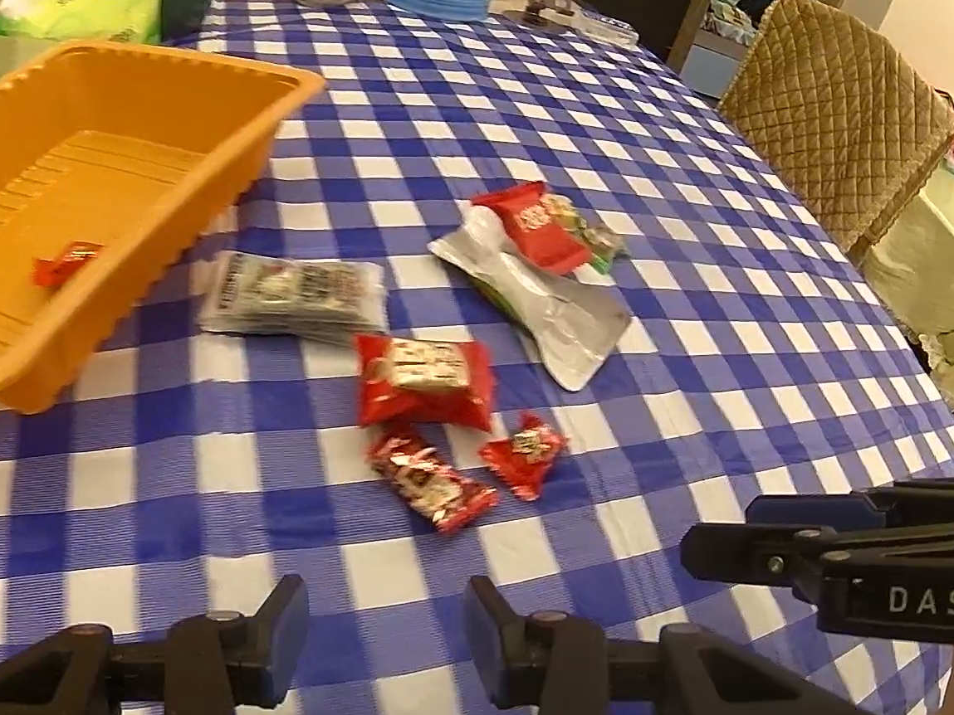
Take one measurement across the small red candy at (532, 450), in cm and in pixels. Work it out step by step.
True size ≈ 3.1 cm
Edges: (502, 479), (555, 430)
Size in the image = √((555 - 502)² + (479 - 430)²) = 72 px
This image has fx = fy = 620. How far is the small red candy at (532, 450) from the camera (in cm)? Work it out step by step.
Distance from the camera = focal length · true size / size in the image = 620 · 3.1 / 72 = 26.7 cm
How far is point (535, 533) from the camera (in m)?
0.251
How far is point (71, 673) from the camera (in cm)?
7.6
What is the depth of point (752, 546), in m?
0.165
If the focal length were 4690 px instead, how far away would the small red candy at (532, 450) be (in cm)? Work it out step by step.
Distance from the camera = focal length · true size / size in the image = 4690 · 3.1 / 72 = 201.9 cm
